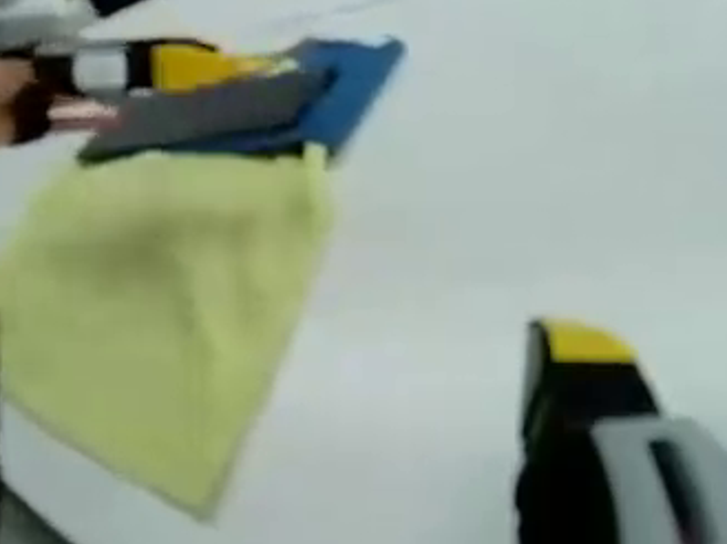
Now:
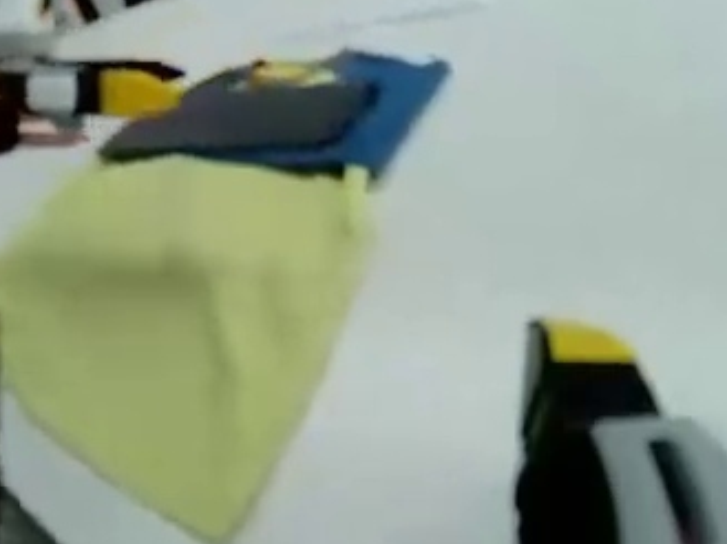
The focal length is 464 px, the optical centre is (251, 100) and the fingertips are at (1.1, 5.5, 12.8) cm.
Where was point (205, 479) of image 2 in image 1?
[185, 452]
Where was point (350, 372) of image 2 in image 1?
[315, 341]
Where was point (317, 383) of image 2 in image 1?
[281, 353]
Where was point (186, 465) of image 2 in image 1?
[168, 441]
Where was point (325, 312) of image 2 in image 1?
[290, 287]
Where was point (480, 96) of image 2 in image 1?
[438, 75]
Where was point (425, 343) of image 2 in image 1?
[385, 309]
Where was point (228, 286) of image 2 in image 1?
[202, 269]
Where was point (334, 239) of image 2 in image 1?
[296, 217]
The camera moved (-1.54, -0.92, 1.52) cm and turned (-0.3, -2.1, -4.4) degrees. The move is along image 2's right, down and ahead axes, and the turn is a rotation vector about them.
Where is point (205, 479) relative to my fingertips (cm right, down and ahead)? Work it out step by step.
Match in image 1: (185, 452)
Lens distortion: too large to triangulate
Estimated depth ≈ 15.1 cm
Right of the camera ≈ -2.0 cm
Down from the camera ≈ 16.4 cm
Offset = (right, down, depth) - fingertips = (-2.0, 16.4, 15.1) - (1.1, 5.5, 12.8) = (-3.1, 10.9, 2.3) cm
Between the fingers? no
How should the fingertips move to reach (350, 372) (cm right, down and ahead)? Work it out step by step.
Match in image 1: (315, 341)
Lens distortion: too large to triangulate
Estimated depth ≈ 18.1 cm
Right of the camera ≈ 4.4 cm
Down from the camera ≈ 12.3 cm
Offset = (right, down, depth) - fingertips = (4.4, 12.3, 18.1) - (1.1, 5.5, 12.8) = (3.3, 6.8, 5.3) cm
Between the fingers? no
